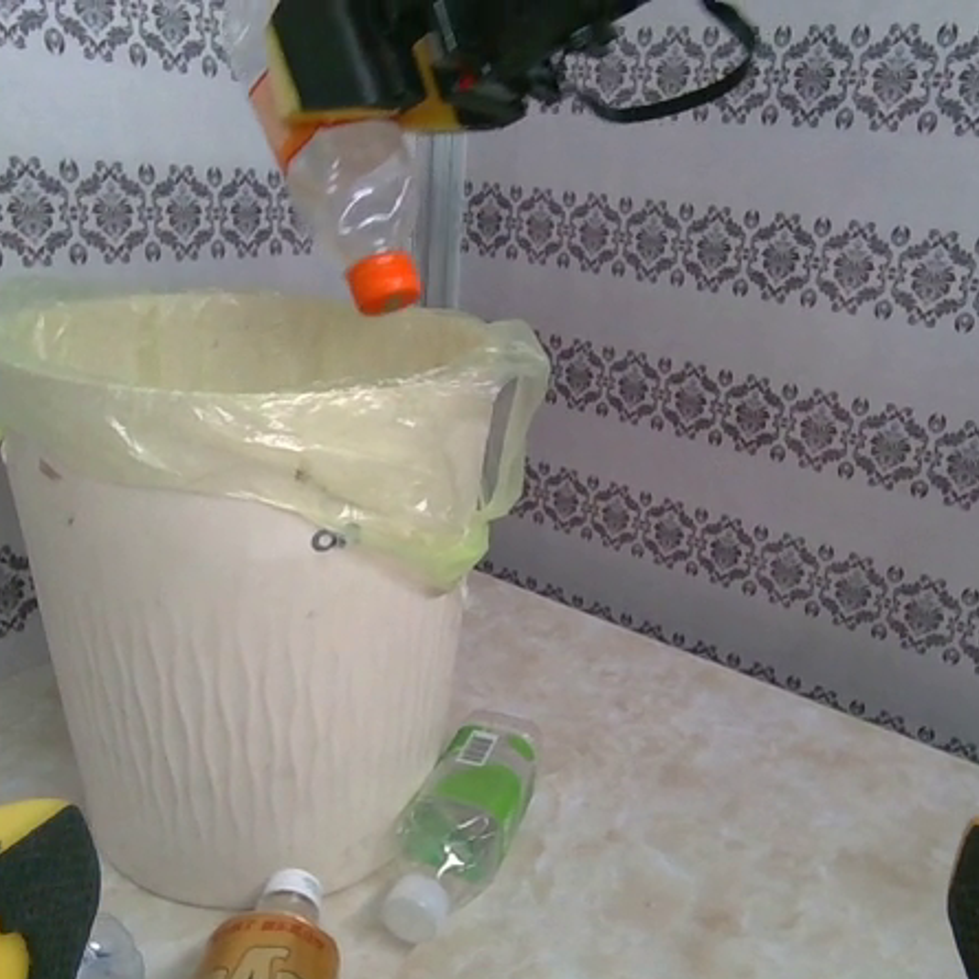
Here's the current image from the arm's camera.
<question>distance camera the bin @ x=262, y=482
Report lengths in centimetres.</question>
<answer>Depth: 36.1 centimetres.</answer>
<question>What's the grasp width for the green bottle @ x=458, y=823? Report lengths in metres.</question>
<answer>Best guess: 0.060 metres.</answer>
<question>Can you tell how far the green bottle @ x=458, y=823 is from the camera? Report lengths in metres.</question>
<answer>Somewhere near 0.475 metres.</answer>
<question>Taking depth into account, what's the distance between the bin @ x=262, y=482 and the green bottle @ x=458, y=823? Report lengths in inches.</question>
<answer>approx 8.9 inches</answer>
